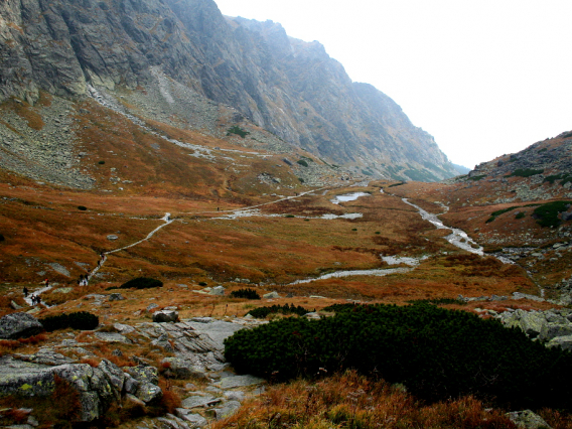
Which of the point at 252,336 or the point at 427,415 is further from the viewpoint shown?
the point at 252,336

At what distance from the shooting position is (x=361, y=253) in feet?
212

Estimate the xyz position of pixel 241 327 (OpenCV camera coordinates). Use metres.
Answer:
(-2.61, 6.57, 16.85)

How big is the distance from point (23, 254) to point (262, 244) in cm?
3924

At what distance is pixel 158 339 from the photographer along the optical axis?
1359cm

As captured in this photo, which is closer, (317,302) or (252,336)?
(252,336)

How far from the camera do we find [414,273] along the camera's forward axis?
166 feet

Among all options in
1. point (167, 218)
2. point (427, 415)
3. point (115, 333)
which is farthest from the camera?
point (167, 218)

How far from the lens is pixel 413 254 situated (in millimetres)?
64695

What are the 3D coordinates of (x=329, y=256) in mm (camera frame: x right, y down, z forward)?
(8949, 8699, 60718)

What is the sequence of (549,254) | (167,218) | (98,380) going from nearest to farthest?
(98,380) < (549,254) < (167,218)

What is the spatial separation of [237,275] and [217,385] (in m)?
34.7

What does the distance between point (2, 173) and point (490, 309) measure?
9976 centimetres

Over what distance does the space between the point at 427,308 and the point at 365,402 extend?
9671 millimetres

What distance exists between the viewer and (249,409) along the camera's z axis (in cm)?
793

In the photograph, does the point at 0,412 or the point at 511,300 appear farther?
the point at 511,300

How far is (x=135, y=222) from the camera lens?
195 feet

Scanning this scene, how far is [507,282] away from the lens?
42653 mm

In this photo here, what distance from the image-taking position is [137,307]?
22650 millimetres

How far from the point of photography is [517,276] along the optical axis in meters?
45.0

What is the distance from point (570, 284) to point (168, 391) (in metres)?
47.5

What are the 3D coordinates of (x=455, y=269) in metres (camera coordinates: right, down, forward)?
(29.29, 9.57, 51.78)

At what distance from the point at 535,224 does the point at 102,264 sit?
83930 mm
